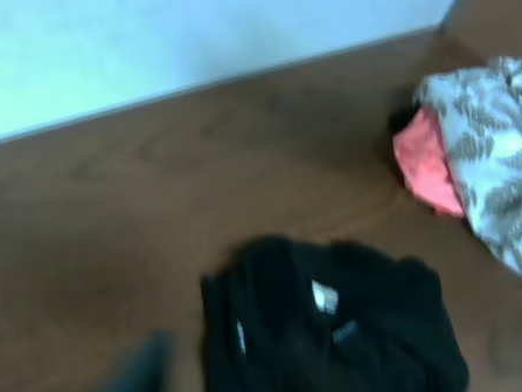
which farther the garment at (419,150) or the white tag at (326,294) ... the garment
